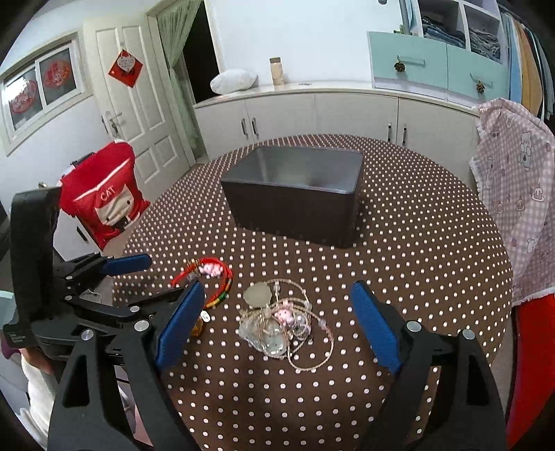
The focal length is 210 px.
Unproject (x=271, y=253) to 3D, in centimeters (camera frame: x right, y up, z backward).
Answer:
(-0.6, -2.8, -22.1)

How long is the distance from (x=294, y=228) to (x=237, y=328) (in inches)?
4.43

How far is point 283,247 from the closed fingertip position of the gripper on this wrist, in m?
0.096

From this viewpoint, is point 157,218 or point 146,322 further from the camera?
point 157,218

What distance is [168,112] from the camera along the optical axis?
1.774m

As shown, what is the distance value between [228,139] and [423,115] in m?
1.046

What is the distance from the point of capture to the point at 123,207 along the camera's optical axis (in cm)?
79.6

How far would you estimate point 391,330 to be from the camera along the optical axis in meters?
0.068

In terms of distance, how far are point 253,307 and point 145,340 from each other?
11.8 cm

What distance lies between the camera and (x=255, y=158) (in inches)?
9.75

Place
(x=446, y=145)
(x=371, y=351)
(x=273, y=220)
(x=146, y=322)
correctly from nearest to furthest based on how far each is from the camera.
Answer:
(x=146, y=322) < (x=371, y=351) < (x=273, y=220) < (x=446, y=145)

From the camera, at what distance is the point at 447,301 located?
138mm

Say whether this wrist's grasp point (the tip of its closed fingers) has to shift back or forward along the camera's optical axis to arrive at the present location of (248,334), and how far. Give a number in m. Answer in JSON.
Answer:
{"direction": "forward", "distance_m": 0.019}

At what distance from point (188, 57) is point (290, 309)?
2674mm

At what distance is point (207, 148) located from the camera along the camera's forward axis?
129.3 cm

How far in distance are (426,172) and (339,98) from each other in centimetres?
67.9

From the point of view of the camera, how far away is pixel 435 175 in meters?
0.283

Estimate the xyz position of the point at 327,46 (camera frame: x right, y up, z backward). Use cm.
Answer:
(31.1, 111.3, -95.2)

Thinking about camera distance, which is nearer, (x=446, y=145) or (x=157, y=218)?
(x=157, y=218)

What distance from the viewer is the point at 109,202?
0.736 metres

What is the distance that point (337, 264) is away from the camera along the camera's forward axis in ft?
0.650

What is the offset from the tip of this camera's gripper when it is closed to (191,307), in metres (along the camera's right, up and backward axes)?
(-0.043, -0.003, 0.037)

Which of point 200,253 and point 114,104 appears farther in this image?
point 114,104

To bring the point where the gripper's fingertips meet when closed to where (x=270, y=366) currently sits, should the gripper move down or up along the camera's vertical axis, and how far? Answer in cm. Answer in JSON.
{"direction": "down", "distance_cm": 6.9}

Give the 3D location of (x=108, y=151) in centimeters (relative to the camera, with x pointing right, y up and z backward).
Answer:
(-77.9, 34.6, -71.6)

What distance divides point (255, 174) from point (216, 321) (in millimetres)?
146

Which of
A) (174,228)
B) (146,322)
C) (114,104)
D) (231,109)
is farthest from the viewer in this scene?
(114,104)
